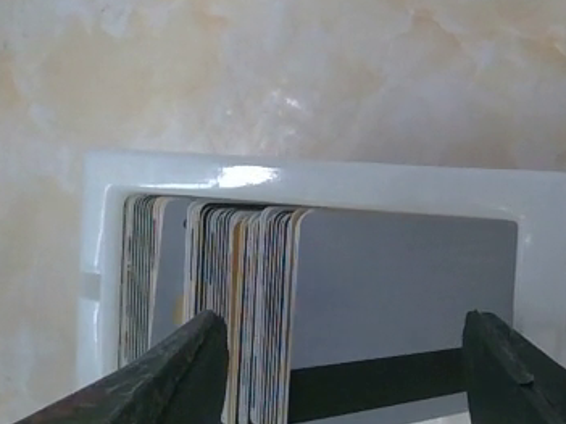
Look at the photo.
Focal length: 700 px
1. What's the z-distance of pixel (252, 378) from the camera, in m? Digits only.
0.164
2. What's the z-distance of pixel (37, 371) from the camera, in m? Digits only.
0.297
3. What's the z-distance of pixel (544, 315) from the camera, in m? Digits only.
0.138
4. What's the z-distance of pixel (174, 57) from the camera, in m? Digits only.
0.264
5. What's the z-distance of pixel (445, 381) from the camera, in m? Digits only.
0.175
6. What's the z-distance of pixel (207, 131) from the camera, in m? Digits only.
0.259
